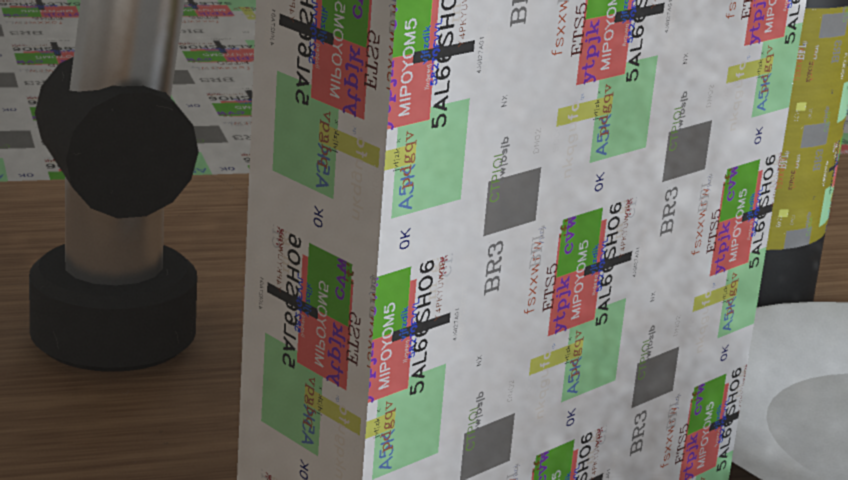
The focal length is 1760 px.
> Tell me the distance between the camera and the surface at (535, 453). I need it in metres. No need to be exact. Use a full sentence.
The z-distance from the camera to the surface at (535, 453) is 0.57 m.
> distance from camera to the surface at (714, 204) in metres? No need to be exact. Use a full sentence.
From the lens, the surface at (714, 204) is about 0.60 m away.
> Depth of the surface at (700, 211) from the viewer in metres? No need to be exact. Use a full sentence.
The surface at (700, 211) lies at roughly 0.59 m from the camera.
